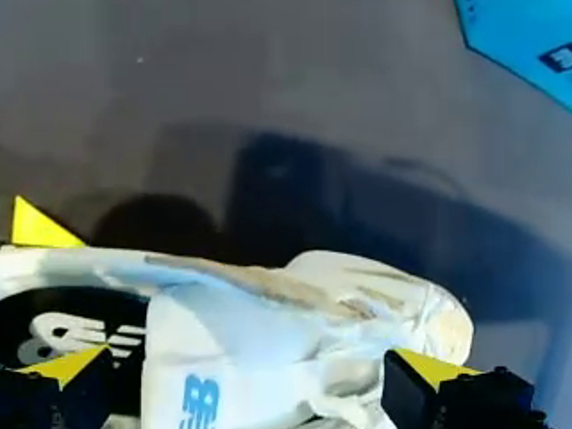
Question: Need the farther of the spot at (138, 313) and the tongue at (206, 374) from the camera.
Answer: The spot at (138, 313).

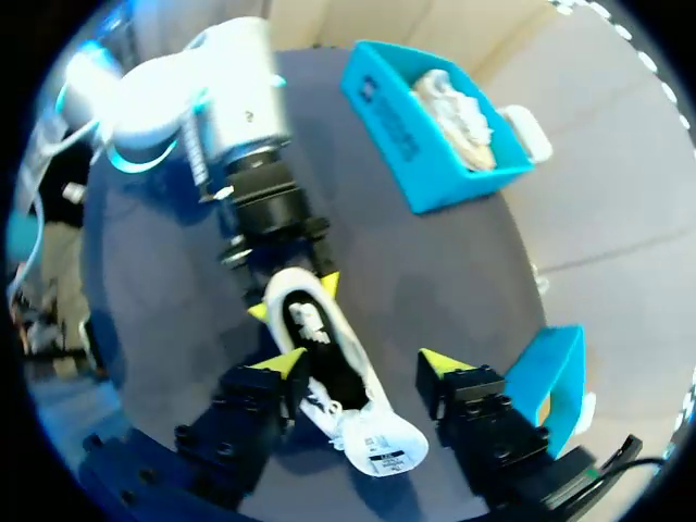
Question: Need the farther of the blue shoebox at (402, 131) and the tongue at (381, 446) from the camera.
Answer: The blue shoebox.

